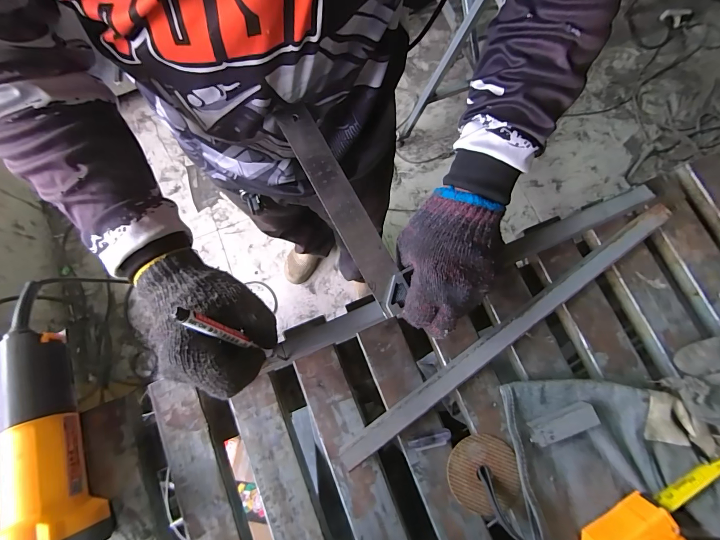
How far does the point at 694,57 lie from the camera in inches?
54.40

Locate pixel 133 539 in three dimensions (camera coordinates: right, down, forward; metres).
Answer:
(-0.222, 0.265, 0.323)

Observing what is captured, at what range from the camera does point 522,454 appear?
33.3 cm

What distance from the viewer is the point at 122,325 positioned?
3.909 feet

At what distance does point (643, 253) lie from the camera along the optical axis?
1.249 feet

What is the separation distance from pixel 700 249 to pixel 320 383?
462 millimetres

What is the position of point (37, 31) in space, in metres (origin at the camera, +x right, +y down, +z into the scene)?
(-0.236, -0.174, 0.241)

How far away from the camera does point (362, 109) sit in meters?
0.388

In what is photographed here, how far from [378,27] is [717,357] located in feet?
1.521

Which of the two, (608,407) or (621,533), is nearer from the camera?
(621,533)

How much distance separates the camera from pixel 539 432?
0.328 metres

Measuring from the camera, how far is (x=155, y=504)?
1.101 ft

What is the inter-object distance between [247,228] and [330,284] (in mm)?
389

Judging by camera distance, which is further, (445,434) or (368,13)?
(445,434)

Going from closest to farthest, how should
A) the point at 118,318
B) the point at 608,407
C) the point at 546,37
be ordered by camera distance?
the point at 546,37
the point at 608,407
the point at 118,318

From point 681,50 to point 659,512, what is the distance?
6.166ft

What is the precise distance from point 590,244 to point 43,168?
55.1cm

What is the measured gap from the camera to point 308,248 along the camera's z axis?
1032 mm

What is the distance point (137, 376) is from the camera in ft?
3.795

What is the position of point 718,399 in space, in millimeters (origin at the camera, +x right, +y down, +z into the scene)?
(339, 122, 312)

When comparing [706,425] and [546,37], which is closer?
[546,37]

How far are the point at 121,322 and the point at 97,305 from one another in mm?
114

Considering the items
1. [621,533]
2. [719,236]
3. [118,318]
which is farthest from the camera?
[118,318]
